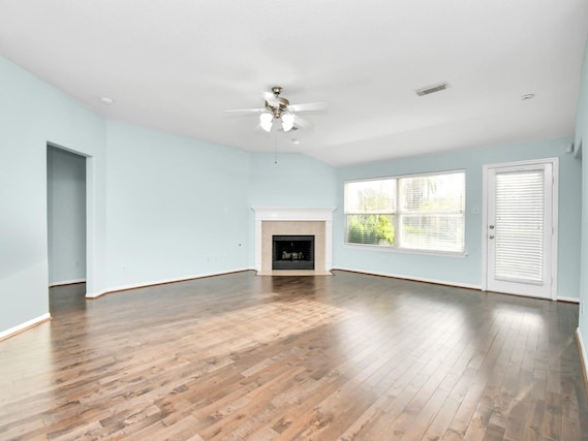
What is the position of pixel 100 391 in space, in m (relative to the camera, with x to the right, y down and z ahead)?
(-1.30, 1.15, 1.98)

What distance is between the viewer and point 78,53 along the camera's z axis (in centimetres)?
274

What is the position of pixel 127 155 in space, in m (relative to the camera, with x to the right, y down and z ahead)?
(-2.70, -1.05, 4.79)

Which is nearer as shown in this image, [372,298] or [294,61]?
[294,61]

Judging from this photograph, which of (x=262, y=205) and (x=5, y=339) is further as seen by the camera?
(x=262, y=205)

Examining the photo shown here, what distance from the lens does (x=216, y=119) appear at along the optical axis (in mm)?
4486

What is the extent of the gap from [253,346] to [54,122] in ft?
11.4

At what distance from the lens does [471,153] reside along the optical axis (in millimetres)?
5136

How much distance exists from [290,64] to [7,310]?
3.67 m

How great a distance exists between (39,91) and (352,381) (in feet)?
14.2

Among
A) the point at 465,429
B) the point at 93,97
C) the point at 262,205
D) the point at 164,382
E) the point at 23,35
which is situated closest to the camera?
the point at 465,429

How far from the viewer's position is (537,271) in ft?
14.9

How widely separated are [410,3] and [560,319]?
3.87 metres

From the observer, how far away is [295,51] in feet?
8.59

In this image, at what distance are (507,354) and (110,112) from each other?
18.2 ft

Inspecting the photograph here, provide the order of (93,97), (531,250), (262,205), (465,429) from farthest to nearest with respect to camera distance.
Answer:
(262,205) > (531,250) > (93,97) > (465,429)

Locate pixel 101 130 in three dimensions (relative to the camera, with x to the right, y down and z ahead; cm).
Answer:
(-290, -136, 445)

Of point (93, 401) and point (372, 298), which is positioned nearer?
point (93, 401)

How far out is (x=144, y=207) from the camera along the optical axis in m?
4.98

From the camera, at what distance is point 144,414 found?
5.78ft

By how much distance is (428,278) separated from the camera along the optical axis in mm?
5564

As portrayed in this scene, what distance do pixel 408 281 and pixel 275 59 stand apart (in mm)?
4600

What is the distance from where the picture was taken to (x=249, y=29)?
2.34 m
